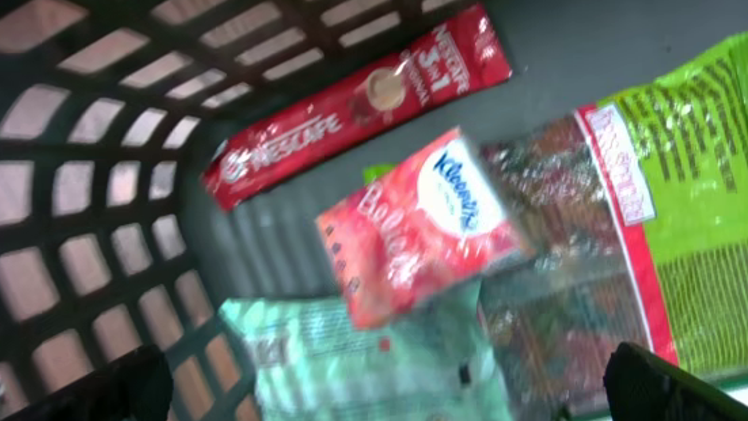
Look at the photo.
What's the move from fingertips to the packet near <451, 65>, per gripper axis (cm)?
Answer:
Go 2.8 centimeters to the right, 4.4 centimeters up and 13.4 centimeters forward.
